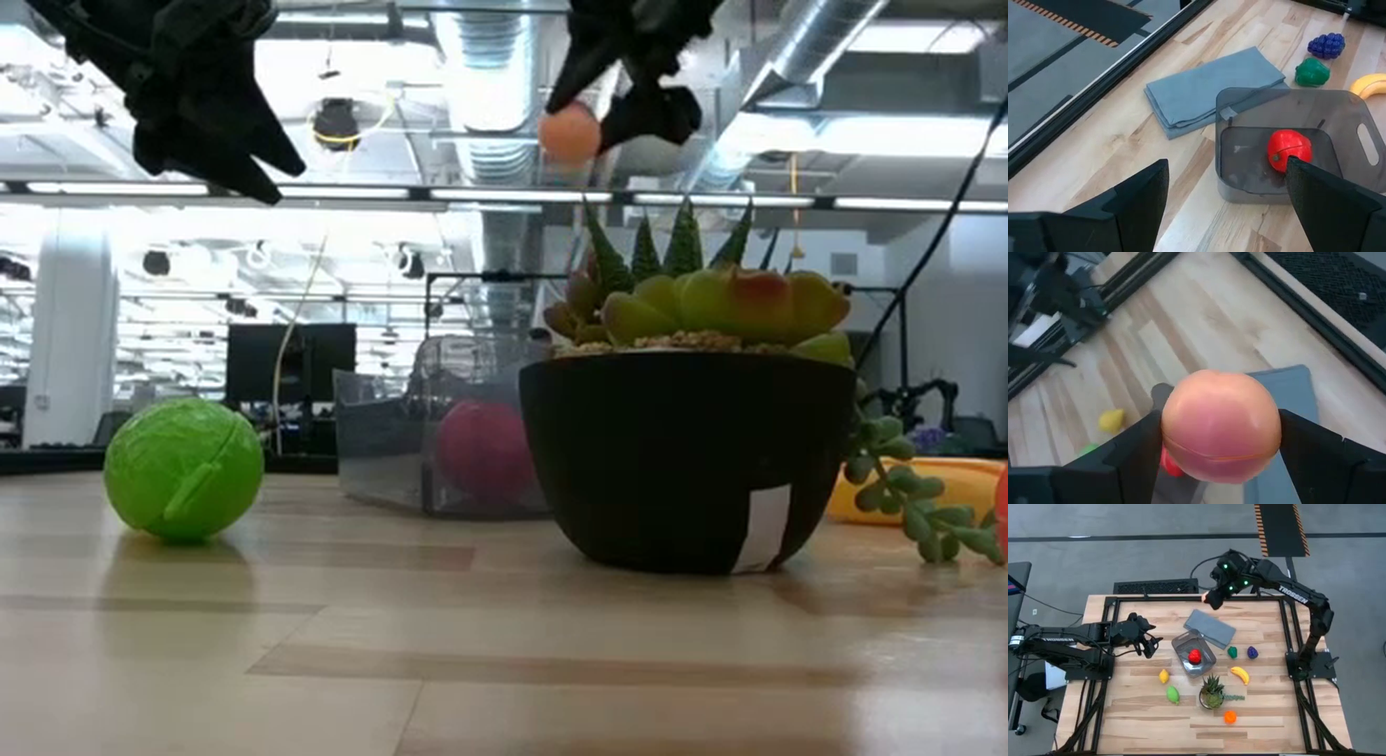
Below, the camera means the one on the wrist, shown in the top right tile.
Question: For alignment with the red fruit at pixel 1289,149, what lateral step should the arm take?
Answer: Right by 10 centimetres.

